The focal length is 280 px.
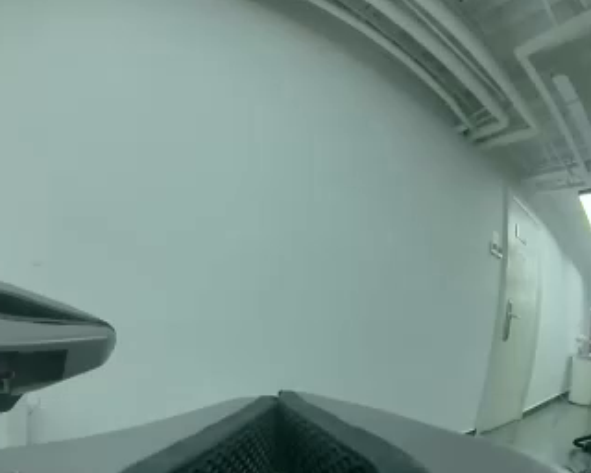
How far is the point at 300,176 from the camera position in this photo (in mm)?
1139

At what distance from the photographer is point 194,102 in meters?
0.96

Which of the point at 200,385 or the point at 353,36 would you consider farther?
the point at 353,36

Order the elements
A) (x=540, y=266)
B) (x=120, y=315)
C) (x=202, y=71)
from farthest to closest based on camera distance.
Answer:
(x=540, y=266), (x=202, y=71), (x=120, y=315)

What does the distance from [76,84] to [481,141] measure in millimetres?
2424

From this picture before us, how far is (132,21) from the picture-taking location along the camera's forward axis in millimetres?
848

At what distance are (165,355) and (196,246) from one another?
1.271ft

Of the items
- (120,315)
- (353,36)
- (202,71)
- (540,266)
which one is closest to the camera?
(120,315)

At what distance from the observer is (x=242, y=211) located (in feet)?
3.32

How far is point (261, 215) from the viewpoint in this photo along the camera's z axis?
1.04 metres

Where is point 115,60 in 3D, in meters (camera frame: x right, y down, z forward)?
(-0.645, -0.655, 0.821)

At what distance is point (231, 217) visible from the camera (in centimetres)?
98.9

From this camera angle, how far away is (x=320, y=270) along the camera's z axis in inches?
44.86

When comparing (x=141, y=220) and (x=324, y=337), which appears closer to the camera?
(x=141, y=220)

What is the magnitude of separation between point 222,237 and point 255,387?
577 mm

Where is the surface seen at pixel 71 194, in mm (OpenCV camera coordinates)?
(-712, -143, 741)

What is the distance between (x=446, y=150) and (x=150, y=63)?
170.2cm

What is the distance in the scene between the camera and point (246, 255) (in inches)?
39.40

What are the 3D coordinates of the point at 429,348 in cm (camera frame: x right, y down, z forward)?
(76.5, 62.4, 143.1)

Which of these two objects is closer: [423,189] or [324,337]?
[324,337]

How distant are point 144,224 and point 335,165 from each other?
820 millimetres

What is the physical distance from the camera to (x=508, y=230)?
204.3 centimetres

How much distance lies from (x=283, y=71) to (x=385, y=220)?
83.9 centimetres
